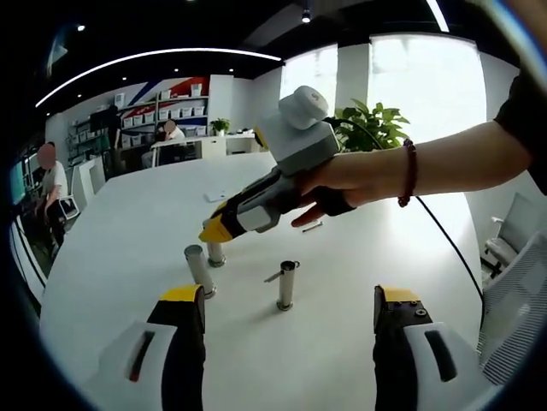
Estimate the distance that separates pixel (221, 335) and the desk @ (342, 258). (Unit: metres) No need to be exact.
0.20 m
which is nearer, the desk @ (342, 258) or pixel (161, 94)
The desk @ (342, 258)
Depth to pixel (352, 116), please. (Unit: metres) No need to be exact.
0.73 m
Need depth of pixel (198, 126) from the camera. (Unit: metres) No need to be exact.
4.43 m
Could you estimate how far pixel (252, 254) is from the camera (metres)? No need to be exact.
0.26 m
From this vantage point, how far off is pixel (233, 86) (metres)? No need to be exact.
4.57 m
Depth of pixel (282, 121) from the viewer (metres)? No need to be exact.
0.15 m
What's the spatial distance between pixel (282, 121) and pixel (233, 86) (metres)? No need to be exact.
6.03 m
